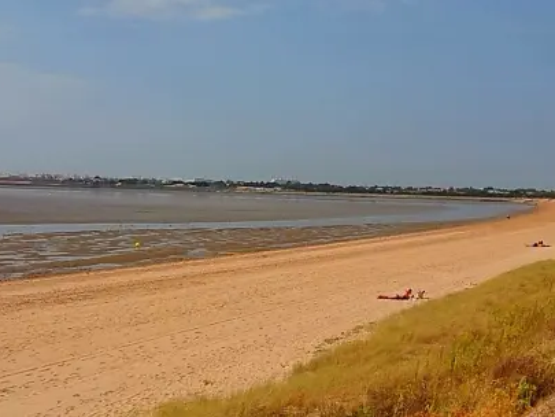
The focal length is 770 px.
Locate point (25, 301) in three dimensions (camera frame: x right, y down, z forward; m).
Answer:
(-5.88, 2.20, 18.69)

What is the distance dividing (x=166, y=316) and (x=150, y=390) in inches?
240

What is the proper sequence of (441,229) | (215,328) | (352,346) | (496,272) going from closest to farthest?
(352,346) < (215,328) < (496,272) < (441,229)

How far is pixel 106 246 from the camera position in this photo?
113 ft

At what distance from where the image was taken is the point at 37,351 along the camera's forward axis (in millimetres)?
13422

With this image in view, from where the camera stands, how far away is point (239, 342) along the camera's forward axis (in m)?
14.2

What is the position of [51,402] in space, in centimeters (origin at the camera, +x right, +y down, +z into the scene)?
(-295, 256, 1036)

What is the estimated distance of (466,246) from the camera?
36.5m

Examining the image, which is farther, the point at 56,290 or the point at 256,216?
the point at 256,216

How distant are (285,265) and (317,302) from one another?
8.90 m

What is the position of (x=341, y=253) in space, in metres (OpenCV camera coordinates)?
(2.83, 1.96, 33.36)

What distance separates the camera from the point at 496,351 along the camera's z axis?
373 inches

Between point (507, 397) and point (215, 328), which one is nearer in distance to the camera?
point (507, 397)

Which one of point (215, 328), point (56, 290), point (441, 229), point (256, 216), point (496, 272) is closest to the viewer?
point (215, 328)

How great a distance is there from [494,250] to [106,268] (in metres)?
17.2

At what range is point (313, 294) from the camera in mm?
20477

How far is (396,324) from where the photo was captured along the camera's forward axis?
1374 centimetres

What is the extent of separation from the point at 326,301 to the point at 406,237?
24.6 m

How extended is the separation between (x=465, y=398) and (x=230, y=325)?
8.98 metres

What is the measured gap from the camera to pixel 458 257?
31027 millimetres

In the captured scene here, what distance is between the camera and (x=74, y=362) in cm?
1266

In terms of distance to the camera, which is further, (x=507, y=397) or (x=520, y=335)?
(x=520, y=335)

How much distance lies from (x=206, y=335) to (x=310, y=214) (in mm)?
58093
